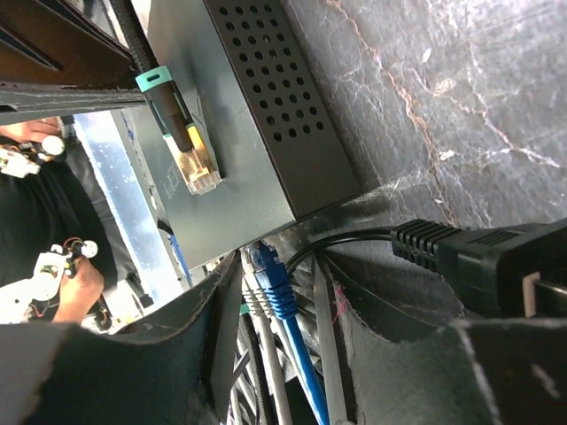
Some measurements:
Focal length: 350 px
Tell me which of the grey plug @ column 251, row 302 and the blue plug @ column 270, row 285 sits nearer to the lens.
Weighing the grey plug @ column 251, row 302 against the blue plug @ column 270, row 285 for camera distance, the nearer is the blue plug.
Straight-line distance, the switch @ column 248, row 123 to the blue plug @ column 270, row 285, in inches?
The distance from the switch @ column 248, row 123 to the blue plug @ column 270, row 285 is 2.8 inches.
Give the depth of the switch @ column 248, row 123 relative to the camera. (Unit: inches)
The estimated depth of the switch @ column 248, row 123 from the camera is 3.9 inches.
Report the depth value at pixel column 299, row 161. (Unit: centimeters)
Pixel column 299, row 161 appears at a camera distance of 9.9 centimeters.
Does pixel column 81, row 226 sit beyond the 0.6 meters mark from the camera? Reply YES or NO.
YES.
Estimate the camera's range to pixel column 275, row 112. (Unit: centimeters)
From where the picture was taken, pixel column 275, row 112 is about 9.9 centimeters away.
